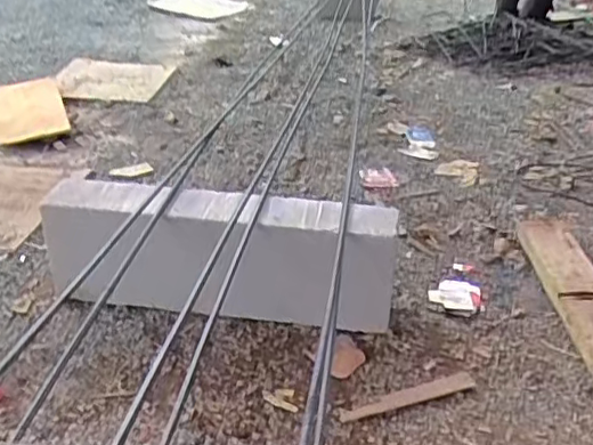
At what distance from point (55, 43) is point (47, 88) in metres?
0.550

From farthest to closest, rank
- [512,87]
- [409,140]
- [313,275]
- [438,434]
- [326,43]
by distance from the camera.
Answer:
[512,87], [326,43], [409,140], [313,275], [438,434]

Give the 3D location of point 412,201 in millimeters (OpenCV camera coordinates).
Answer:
(273, -50, 1593)

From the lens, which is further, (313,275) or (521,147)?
(521,147)

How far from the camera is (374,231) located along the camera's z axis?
3.573 feet

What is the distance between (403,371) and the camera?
3.567 ft

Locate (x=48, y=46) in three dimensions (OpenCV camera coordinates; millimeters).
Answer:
(-831, -591, 2283)

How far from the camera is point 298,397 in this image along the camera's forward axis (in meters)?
1.022

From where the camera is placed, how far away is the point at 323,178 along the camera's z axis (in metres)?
1.663

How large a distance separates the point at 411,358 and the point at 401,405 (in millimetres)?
109

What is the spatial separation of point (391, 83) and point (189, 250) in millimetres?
1272

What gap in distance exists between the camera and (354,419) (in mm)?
1002

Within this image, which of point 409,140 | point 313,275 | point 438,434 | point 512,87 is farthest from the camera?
point 512,87

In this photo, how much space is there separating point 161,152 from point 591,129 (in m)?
1.477

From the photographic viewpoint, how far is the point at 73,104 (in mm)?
1882

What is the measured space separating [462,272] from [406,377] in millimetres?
373

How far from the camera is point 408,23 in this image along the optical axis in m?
2.607

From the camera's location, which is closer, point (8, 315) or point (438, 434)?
point (438, 434)

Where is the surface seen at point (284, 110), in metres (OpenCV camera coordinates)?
(-0.034, -0.317, 1.910)

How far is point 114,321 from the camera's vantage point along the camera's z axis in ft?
3.798

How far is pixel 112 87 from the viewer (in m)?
1.993

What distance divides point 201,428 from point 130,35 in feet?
5.671
